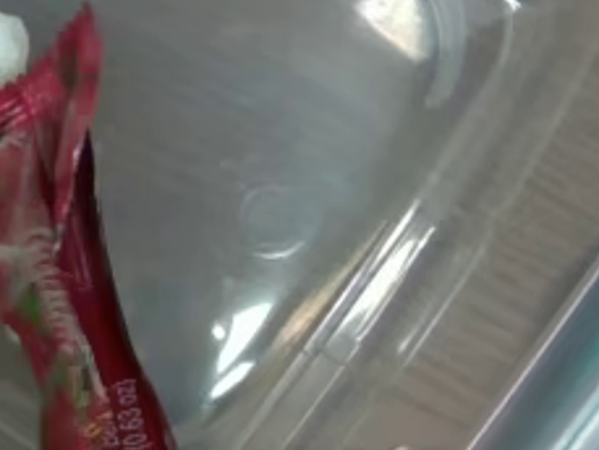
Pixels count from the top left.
1. the depth at the point at (513, 346)?
~23.0 centimetres
2. How far off is the point at (500, 302) from whoever took this picture?
~23.0 centimetres
3. In this picture, how far from the camera is the point at (294, 226)?
~21.8 centimetres
4. Which has more distance from the camera: the point at (11, 61) or the point at (286, 299)?
the point at (286, 299)
